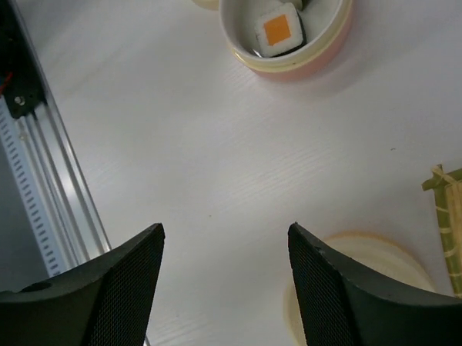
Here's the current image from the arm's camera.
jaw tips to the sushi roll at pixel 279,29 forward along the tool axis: 200 mm
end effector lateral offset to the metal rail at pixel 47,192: left: 269 mm
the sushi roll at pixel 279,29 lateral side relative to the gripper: right
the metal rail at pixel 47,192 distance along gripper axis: 199 mm
